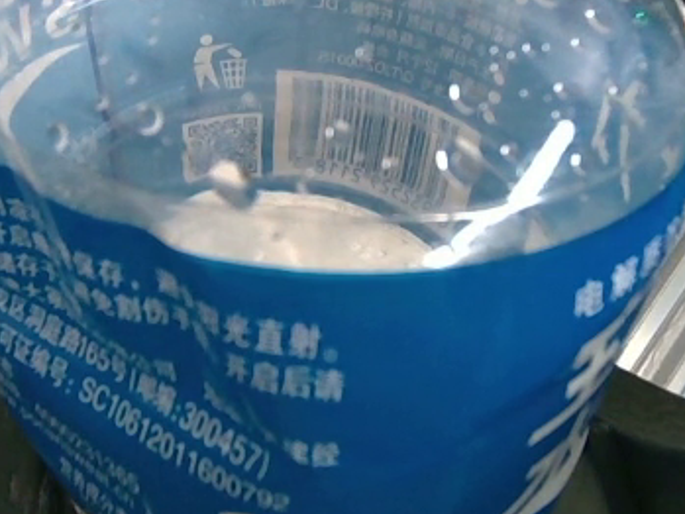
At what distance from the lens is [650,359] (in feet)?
1.362

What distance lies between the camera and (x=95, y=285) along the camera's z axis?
56 millimetres

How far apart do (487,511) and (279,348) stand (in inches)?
1.09

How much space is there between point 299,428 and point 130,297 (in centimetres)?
1.5

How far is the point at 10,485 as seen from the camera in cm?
7.9

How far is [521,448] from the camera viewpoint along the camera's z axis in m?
0.065

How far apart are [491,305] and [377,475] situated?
1.6cm

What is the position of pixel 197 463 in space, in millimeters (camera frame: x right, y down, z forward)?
(-11, 16, 61)

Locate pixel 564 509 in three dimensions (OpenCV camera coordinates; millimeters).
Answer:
(23, 26, 84)

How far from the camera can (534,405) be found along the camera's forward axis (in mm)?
62

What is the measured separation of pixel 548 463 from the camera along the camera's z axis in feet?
0.232

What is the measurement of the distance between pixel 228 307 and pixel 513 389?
22 millimetres

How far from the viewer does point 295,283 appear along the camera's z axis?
0.051 meters

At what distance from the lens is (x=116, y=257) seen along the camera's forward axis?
5.4 cm

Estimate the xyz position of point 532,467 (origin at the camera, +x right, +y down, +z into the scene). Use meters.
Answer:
(0.016, 0.018, 0.069)

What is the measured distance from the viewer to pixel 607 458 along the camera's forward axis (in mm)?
74
